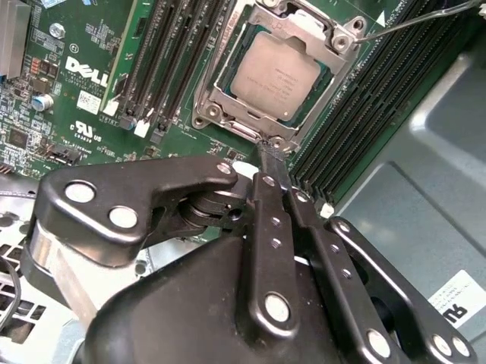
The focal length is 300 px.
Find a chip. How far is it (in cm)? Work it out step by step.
Position in the image: (274, 80)
Endpoints: (242, 59), (307, 95)
Apparent size = √((307 − 242)² + (95 − 59)²) = 74 px
Real size ≈ 4.4 cm
Depth = focal length × real size ÷ apparent size = 300 × 4.4 ÷ 74 = 17.8 cm
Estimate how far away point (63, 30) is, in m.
0.17
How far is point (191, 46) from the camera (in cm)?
17.0
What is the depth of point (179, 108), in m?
0.19
